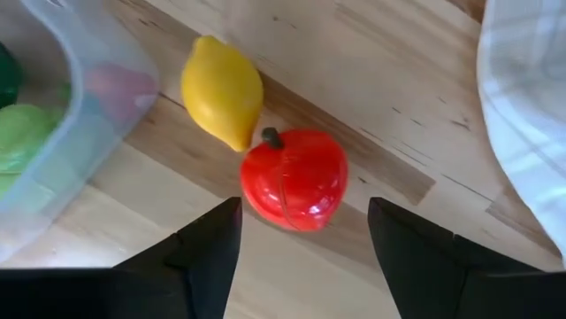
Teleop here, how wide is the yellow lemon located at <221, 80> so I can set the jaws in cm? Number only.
4.3

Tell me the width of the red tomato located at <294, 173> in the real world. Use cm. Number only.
5.6

